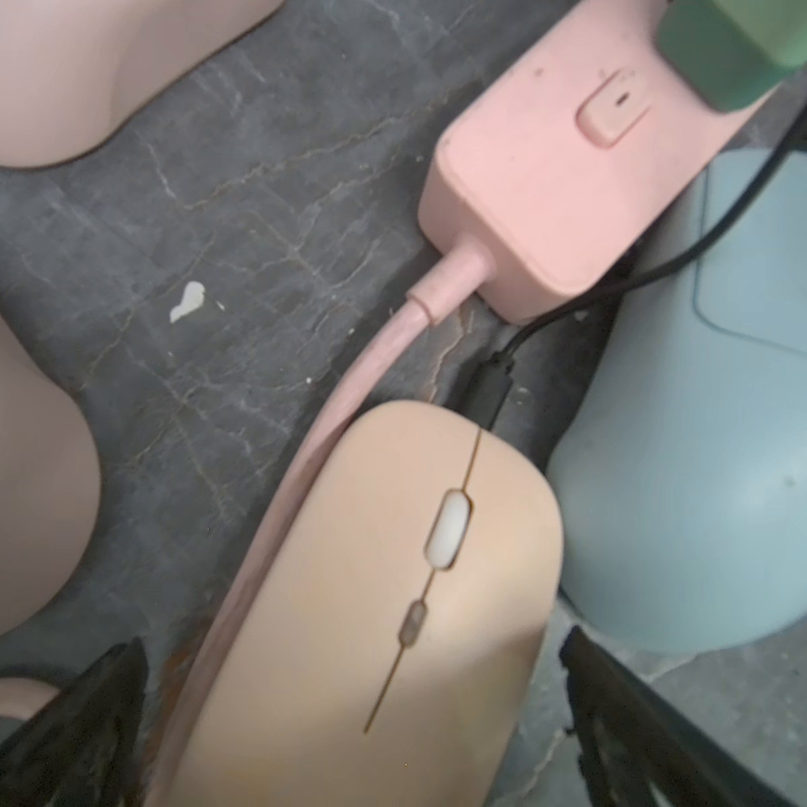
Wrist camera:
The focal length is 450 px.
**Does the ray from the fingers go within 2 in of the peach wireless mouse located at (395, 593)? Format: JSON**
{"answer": true}

